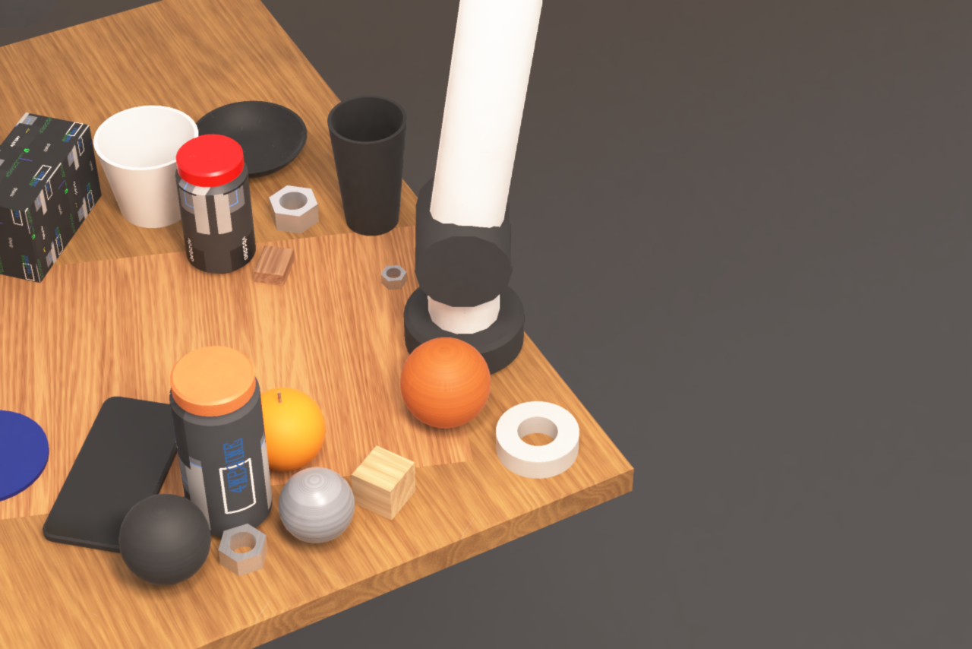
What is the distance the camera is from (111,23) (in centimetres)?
197.7

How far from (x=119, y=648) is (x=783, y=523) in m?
1.257

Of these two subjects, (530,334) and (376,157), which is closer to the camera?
(376,157)

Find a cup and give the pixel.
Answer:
(369, 160)

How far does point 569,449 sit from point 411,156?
1.556 metres

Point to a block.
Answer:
(274, 265)

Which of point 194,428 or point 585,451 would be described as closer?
point 194,428

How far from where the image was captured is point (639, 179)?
2.994 m

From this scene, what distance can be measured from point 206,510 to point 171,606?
75mm

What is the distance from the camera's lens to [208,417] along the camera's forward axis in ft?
4.596

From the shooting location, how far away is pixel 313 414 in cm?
151.3

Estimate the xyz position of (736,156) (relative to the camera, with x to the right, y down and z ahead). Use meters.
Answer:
(0.385, -0.257, 3.034)

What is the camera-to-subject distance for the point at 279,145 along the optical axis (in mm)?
1827

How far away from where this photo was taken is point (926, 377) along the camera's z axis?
2.688 meters

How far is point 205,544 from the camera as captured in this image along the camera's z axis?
1.434 m

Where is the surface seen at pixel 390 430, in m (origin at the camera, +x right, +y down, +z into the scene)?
(-0.076, 0.084, 1.571)

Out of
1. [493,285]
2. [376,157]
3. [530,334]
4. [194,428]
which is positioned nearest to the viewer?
[194,428]

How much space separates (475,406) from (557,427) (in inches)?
2.61

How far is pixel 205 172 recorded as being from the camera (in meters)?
1.628
